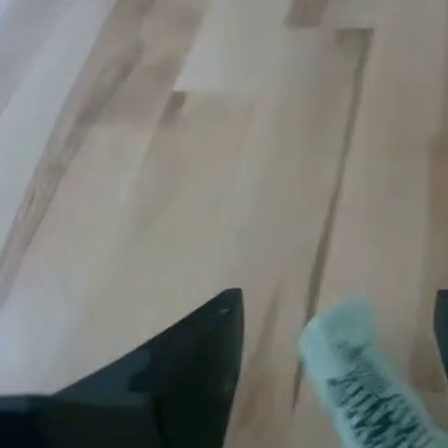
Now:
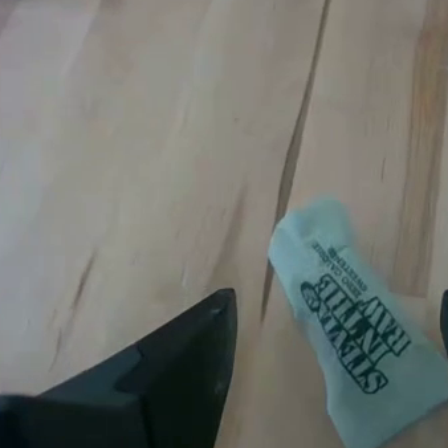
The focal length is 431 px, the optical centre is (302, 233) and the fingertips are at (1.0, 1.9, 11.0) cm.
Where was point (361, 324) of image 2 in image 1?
[384, 420]
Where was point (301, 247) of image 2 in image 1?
[328, 346]
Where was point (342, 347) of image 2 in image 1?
[366, 443]
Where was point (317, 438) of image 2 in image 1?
out of view
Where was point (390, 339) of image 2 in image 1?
[411, 436]
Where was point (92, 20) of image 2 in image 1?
[151, 138]
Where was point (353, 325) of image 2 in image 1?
[376, 421]
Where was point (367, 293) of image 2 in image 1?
[390, 390]
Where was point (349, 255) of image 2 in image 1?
[372, 353]
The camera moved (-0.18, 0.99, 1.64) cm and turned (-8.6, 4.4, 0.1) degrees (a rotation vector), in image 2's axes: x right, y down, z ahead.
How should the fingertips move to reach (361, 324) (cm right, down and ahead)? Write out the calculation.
In image 1: (384, 420)
Lens distortion: small, but the parallax is too slight for a reliable depth
Depth by eye ≈ 10.7 cm
Right of the camera = (x - centre x) * depth / focal length = (361 - 302) * 10.7 / 431 = 1.5 cm
Down from the camera = (y - centre y) * depth / focal length = (324 - 233) * 10.7 / 431 = 2.3 cm
Offset = (right, down, depth) - fingertips = (1.5, 2.3, 10.7) - (1.0, 1.9, 11.0) = (0.5, 0.4, -0.3) cm
Between the fingers? yes
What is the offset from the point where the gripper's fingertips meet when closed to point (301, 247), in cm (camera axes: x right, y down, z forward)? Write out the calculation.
In image 1: (328, 346)
Lens distortion: small
With the camera's turn undone = (328, 346) rotated by (8.6, -4.4, -0.1) degrees = (295, 279)
Shift in y = 279 - 247 = 32 px
Pixels from centre = 279 - 233 = 46 px
Depth = (focal length * move down - pixels from centre * move ahead) / shift = (431 * 0.99 - 46 * 1.64) / 32 = (426.69 - 75.44) / 32 = 351.25 / 32 = 11.0 cm
Right of the camera = (x - centre x) * depth / focal length = (301 - 302) * 11.0 / 431 = 0.0 cm
Down from the camera = (y - centre y) * depth / focal length = (247 - 233) * 11.0 / 431 = 0.4 cm
Offset = (right, down, depth) - fingertips = (0.0, 0.4, 11.0) - (1.0, 1.9, 11.0) = (-1.0, -1.5, 0.0) cm
Between the fingers? maybe
